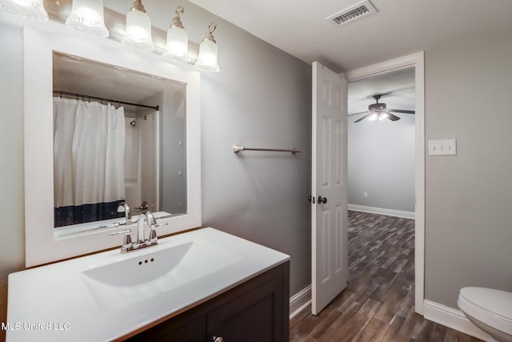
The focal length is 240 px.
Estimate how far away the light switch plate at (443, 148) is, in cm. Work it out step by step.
Edges: (427, 147), (456, 146)
Physical size ≈ 21.5 cm
Size in the image = √((456 − 427)² + (147 − 146)²) = 29 px
Distance = focal length × physical size / size in the image = 240 × 21.5 / 29 = 177.9 cm
